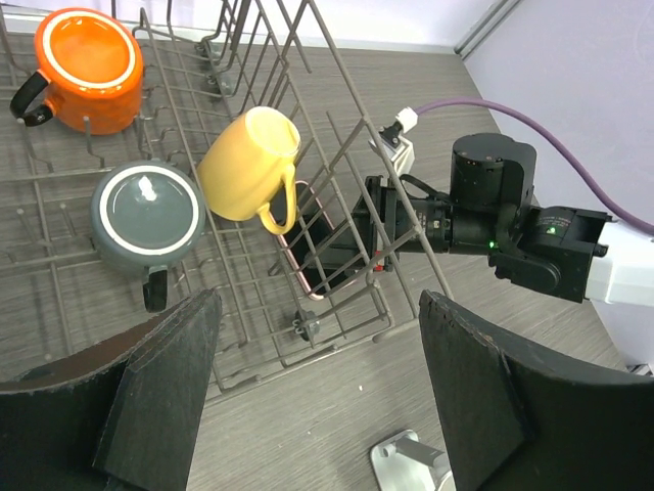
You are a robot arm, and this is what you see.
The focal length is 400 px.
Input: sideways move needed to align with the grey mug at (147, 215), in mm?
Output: 134 millimeters to the left.
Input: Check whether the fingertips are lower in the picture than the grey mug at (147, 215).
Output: Yes.
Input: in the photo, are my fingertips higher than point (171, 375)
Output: Yes.
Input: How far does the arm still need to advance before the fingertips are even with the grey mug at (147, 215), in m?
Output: 0.135 meters.
